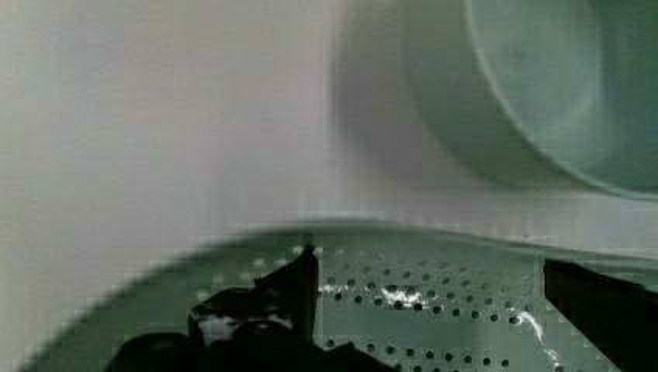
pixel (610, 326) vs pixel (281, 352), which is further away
pixel (610, 326)
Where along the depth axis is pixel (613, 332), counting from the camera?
5.3 inches
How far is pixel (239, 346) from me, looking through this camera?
3.8 inches
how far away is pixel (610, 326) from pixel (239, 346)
4.1 inches
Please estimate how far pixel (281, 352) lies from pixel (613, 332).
3.8 inches
